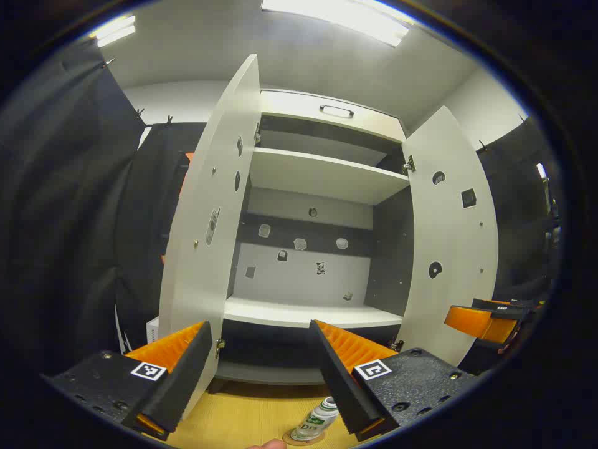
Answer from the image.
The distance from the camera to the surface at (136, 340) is 56.3 cm.
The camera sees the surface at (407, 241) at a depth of 54.9 cm.
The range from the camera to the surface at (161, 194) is 85.9 cm.
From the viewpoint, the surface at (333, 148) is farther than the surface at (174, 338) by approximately 59.9 cm.
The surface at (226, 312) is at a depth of 39.4 cm.
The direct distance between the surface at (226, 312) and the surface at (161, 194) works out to 83.9 cm.
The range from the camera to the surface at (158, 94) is 113.0 cm.
